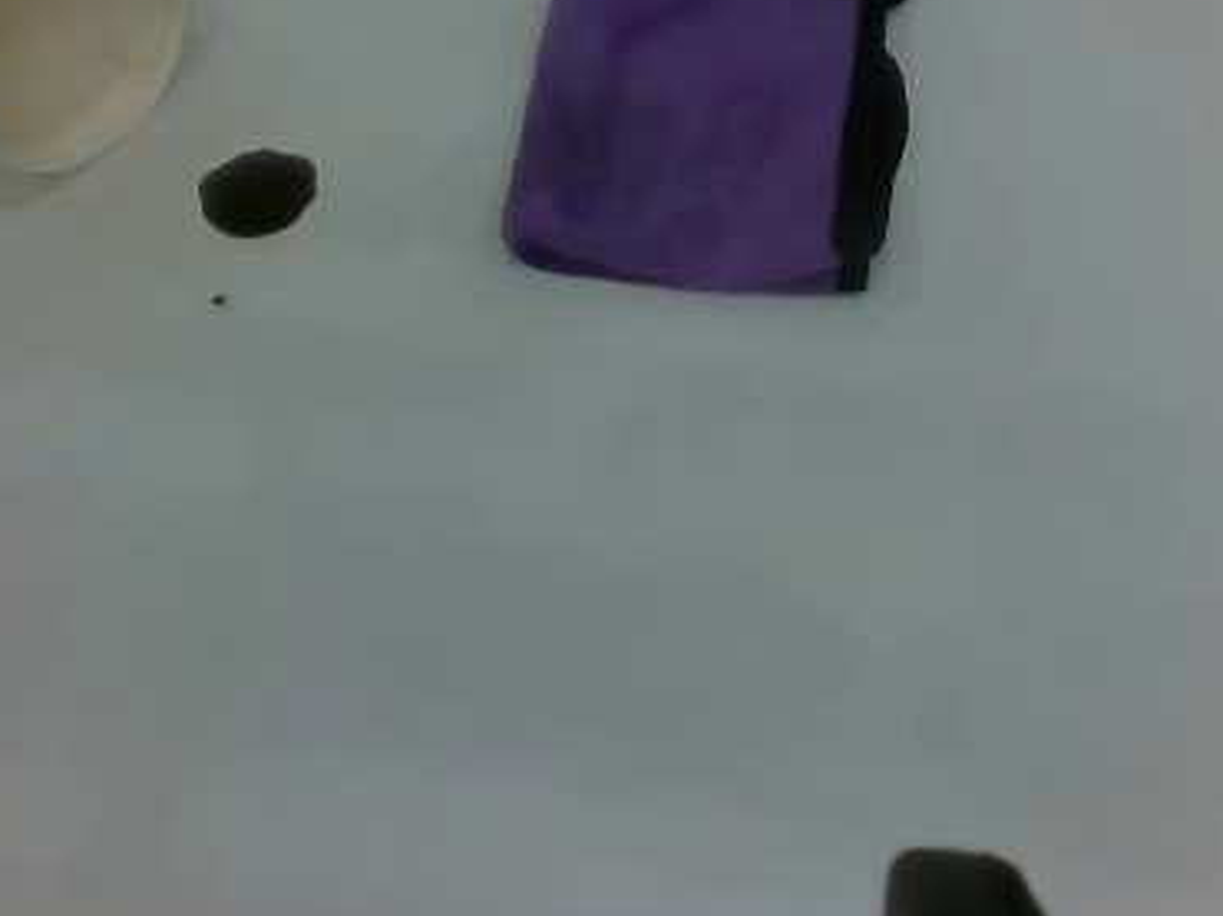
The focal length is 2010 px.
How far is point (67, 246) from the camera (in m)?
0.60
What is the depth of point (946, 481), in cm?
53.8
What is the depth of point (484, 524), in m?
0.54
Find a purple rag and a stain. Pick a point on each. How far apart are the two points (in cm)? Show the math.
Purple rag: pixel (718, 124), depth ≈ 59.9 cm
Stain: pixel (262, 190), depth ≈ 61.0 cm
Gap across the image ≈ 13.9 cm
Depth gap = 61.0 - 59.9 = 1.1 cm
Total distance = √(gap across the image² + depth gap²) = √(13.9² + 1.1²) = 13.9 cm
